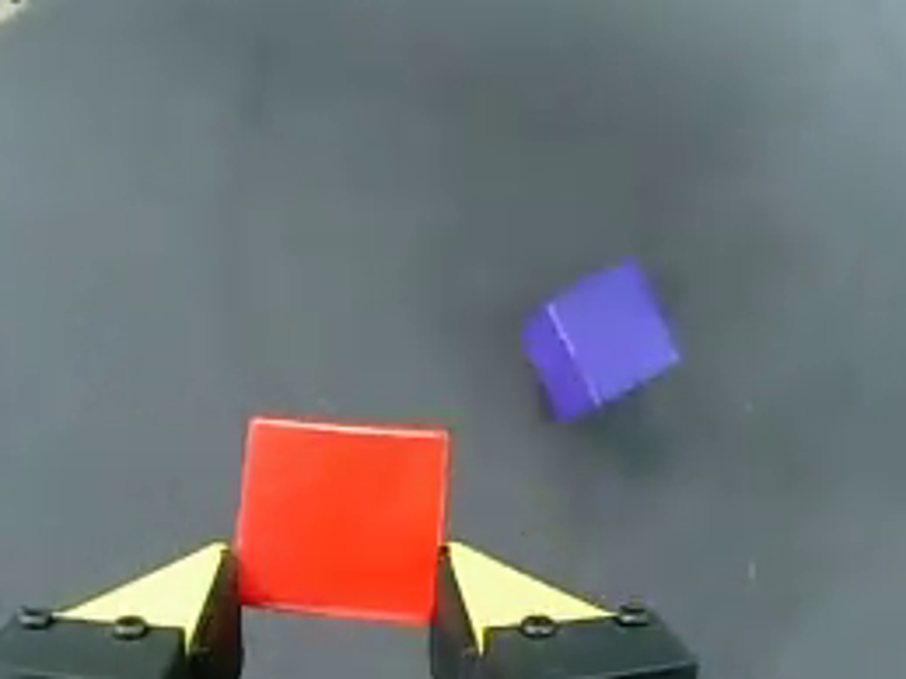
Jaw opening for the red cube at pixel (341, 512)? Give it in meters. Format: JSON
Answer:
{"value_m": 0.033}
